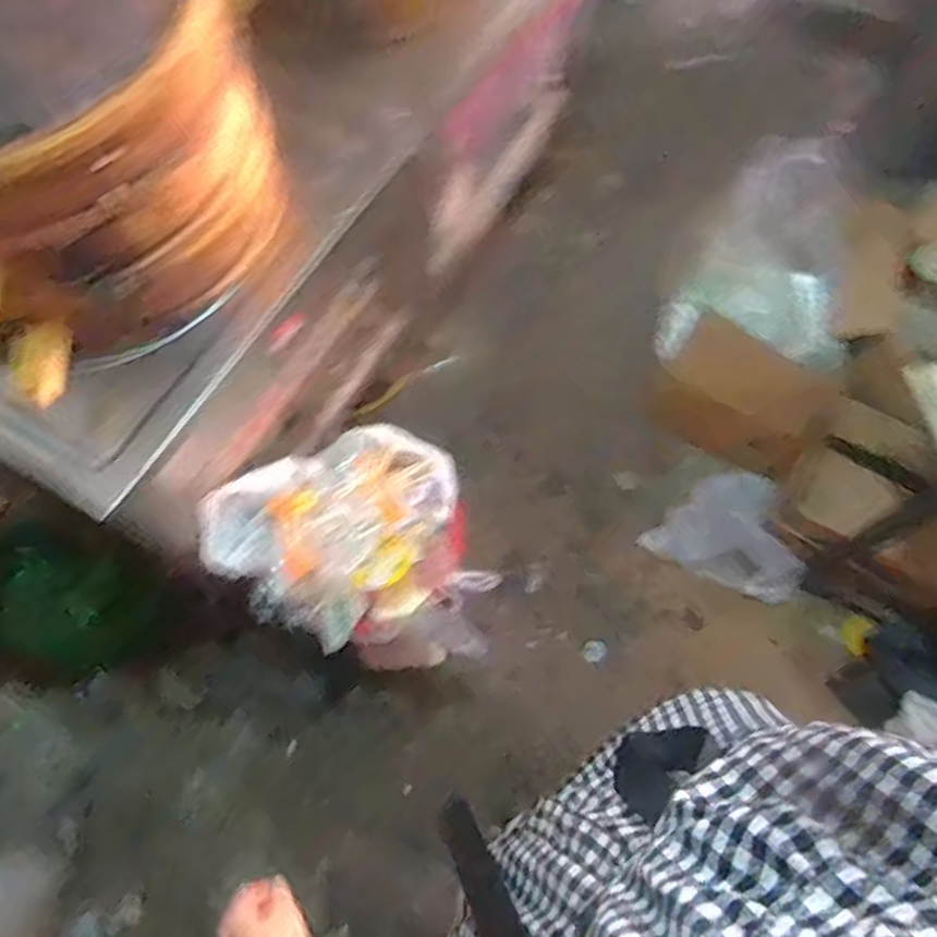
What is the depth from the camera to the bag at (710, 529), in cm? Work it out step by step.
Opposite edges: (645, 532), (794, 595)
Actual size across the line of sight ≈ 32.9 cm
Size in the image = sqrt((794 - 645)^2 + (595 - 532)^2) = 162 px
Focal length ≈ 710 px
Distance = focal length * actual size / size in the image = 710 * 32.9 / 162 = 144.2 cm
